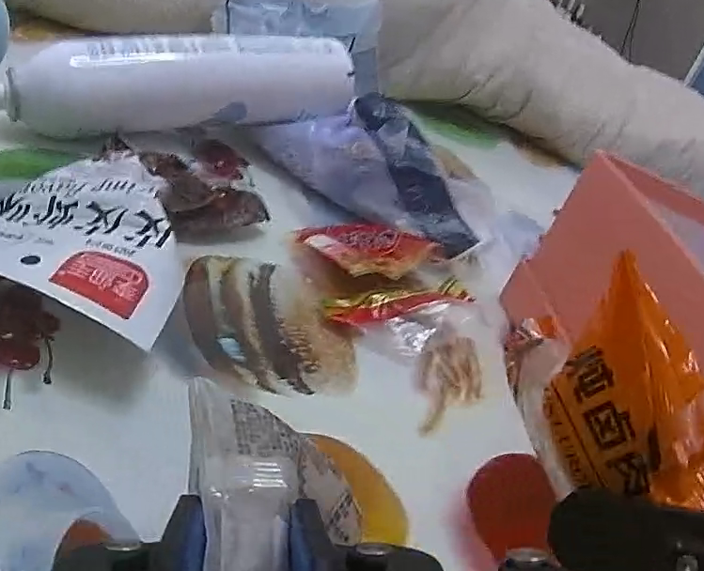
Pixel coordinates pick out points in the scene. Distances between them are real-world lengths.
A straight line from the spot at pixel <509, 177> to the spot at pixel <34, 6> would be 44.3cm long.
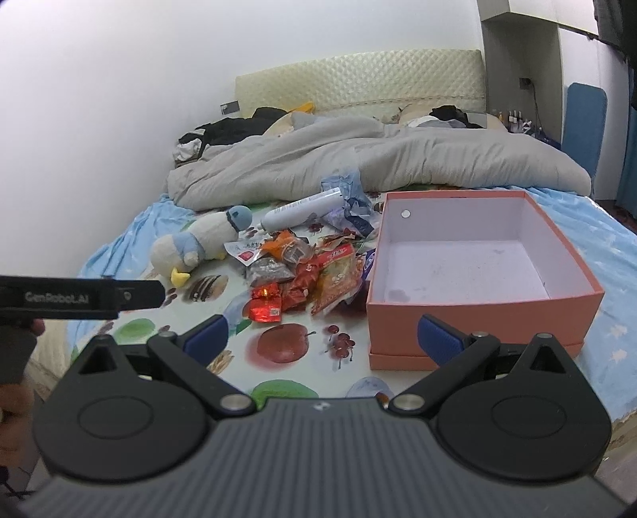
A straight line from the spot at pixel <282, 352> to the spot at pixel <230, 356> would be 8.6cm long.
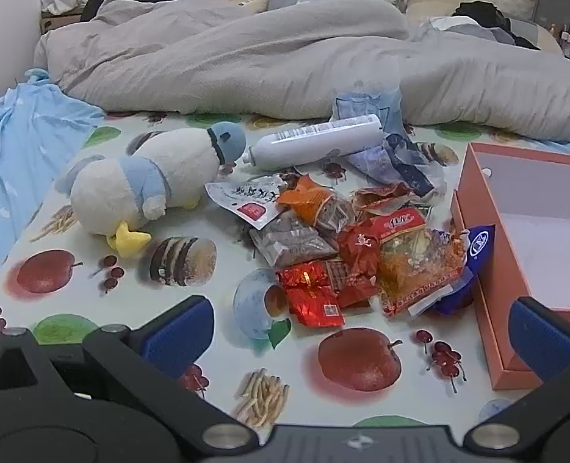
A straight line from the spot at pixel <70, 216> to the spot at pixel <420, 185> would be 53.7cm long.
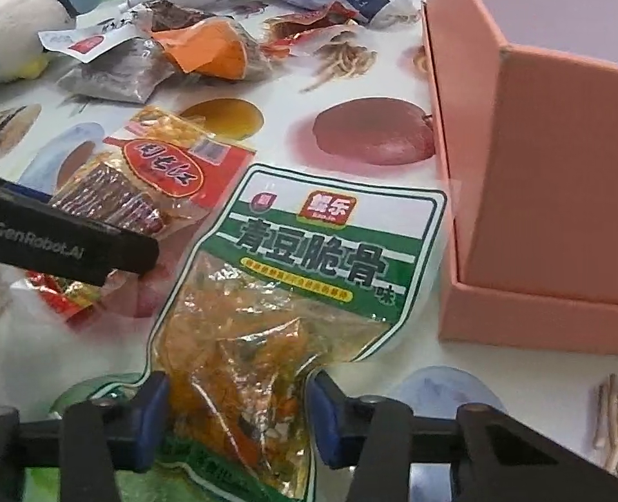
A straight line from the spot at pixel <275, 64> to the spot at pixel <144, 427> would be 34.8cm long.
